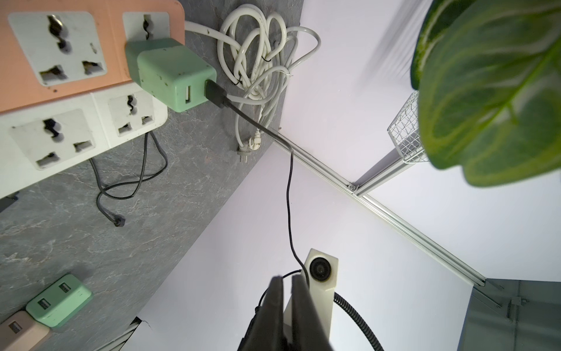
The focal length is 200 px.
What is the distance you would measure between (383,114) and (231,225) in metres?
0.586

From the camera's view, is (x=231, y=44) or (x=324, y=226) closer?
(x=231, y=44)

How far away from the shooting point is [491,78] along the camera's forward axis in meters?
0.062

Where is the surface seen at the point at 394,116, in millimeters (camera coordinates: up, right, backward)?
(131, 278, -493)

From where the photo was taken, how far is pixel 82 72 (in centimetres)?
11.8

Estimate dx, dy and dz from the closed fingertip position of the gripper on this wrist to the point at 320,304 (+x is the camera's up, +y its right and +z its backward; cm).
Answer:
(-1.6, 2.0, -1.0)

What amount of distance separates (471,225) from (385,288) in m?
0.335

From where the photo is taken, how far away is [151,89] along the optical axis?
5.38 inches

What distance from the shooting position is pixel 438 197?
1.954 feet

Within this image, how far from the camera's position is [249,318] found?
2.064 feet

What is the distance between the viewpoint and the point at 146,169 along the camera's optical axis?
25.4 cm

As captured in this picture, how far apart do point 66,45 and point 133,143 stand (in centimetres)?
12.2

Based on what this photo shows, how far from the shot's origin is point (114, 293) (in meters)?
0.351

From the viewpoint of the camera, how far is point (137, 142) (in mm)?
218

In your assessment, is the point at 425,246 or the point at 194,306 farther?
the point at 425,246

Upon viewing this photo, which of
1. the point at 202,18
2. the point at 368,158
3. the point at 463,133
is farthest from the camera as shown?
the point at 368,158

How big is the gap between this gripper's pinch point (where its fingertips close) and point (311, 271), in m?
0.024

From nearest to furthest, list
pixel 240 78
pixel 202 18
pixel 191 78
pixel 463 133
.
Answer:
pixel 463 133 < pixel 191 78 < pixel 202 18 < pixel 240 78

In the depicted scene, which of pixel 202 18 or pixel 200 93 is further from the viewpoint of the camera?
pixel 202 18

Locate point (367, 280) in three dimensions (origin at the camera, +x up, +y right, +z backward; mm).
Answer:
(-365, 306, -714)

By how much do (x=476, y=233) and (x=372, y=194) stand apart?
12.36 inches

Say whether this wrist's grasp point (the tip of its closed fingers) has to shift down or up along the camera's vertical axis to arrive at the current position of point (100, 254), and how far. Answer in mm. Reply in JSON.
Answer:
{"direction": "down", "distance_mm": 53}

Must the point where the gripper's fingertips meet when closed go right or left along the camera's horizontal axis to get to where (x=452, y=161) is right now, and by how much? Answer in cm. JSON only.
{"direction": "right", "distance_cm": 5.6}

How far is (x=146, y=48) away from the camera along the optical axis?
0.132m

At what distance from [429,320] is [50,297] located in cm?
98.3

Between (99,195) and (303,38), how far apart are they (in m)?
0.460

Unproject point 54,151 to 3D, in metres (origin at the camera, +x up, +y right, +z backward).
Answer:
(0.013, -0.149, -0.128)
